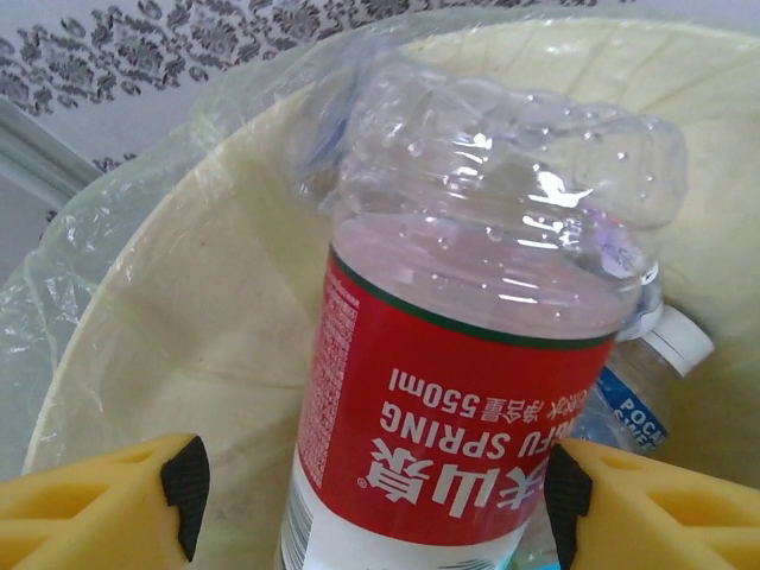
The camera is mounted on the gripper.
Input: open gripper how much for the white cap seen at (682, 343)? Give it in meters.
Output: 0.027 metres
